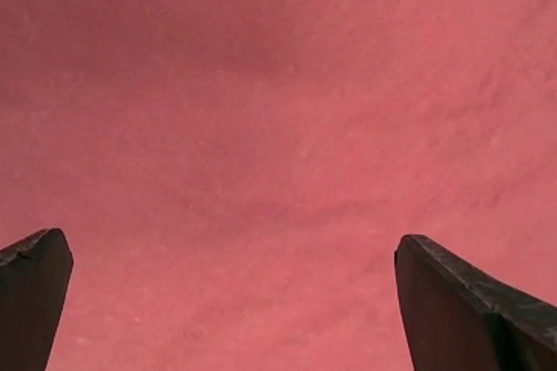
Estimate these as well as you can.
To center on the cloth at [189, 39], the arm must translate left.
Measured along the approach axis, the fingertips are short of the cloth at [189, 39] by 3in.
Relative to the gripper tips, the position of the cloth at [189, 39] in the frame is higher.
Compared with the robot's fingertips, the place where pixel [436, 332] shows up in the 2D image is lower.
